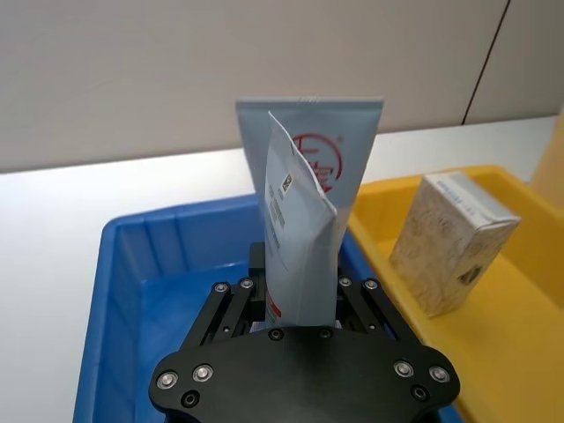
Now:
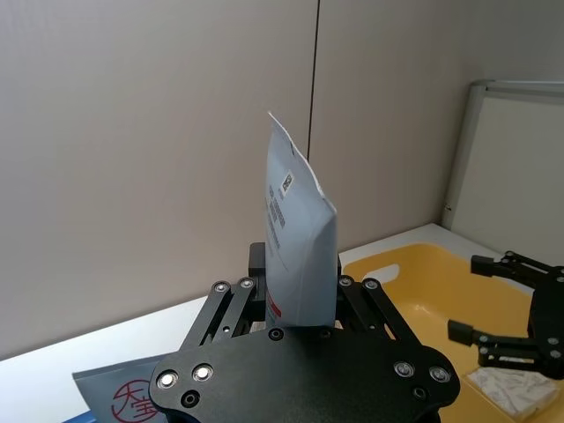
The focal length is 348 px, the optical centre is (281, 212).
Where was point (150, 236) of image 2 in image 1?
[298, 42]
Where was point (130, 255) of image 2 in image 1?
[273, 64]
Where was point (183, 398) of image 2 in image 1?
on the gripper
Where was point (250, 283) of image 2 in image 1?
on the gripper
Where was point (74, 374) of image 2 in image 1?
[237, 104]
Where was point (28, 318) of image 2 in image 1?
[167, 120]
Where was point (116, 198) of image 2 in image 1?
out of view
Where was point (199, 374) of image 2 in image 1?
on the gripper
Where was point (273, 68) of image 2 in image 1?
out of view
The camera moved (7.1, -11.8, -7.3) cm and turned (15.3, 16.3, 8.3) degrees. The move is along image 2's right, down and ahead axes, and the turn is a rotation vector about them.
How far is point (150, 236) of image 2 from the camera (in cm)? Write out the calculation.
Same point in image 1: (298, 42)
Lens distortion: small
Without the rotation = (298, 42) rotated by (-15.3, -16.3, -8.3) degrees = (183, 149)
Disparity in y = 149 - 236 = -87 px
Pixels from centre = 149 - 212 = -63 px
Depth = (focal length × move down - pixels from centre × move ahead) / disparity = (348 × (-11.8) - (-63) × (-7.3)) / (-87) = (-4106.4 - 459.9) / (-87) = -4566.3 / (-87) = 52.5 cm
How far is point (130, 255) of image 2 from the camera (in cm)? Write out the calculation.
Same point in image 1: (273, 64)
Lens distortion: small
Without the rotation = (273, 64) rotated by (-15.3, -16.3, -8.3) degrees = (160, 170)
Disparity in y = 170 - 255 = -85 px
Pixels from centre = 170 - 212 = -42 px
Depth = (focal length × move down - pixels from centre × move ahead) / disparity = (348 × (-11.8) - (-42) × (-7.3)) / (-85) = (-4106.4 - 306.6) / (-85) = -4413 / (-85) = 51.9 cm
